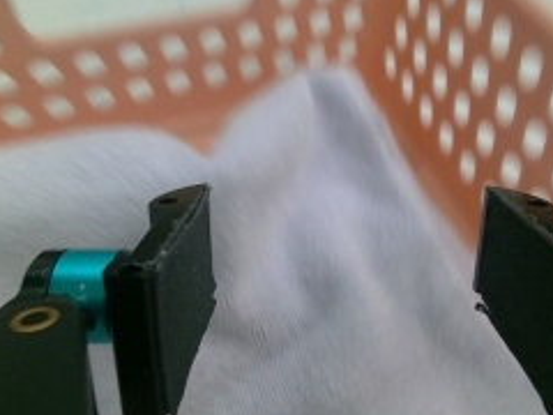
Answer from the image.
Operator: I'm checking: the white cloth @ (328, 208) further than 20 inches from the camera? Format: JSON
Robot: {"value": false}
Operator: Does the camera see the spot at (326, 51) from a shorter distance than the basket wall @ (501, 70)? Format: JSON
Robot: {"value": false}
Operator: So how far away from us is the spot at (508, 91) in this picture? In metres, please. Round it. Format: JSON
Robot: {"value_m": 0.16}
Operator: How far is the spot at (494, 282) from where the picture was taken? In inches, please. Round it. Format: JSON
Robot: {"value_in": 4}
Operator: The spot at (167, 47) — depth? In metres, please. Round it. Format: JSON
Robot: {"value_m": 0.19}
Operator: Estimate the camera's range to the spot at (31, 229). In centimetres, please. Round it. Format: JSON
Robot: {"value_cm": 18}
